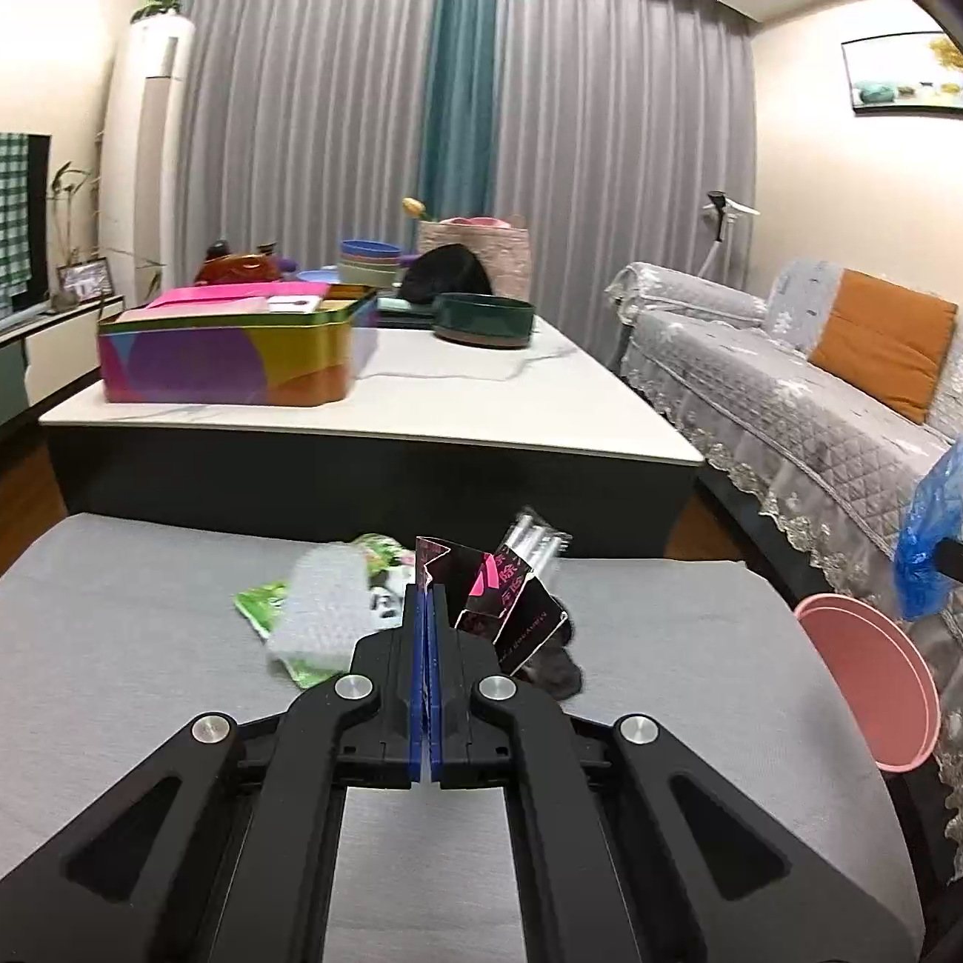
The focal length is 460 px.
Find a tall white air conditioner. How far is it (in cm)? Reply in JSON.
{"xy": [139, 145], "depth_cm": 117.3}
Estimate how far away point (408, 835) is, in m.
0.17
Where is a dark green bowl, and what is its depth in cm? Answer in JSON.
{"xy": [472, 319], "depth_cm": 56.2}
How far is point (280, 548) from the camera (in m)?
0.35
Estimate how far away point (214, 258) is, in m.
0.43
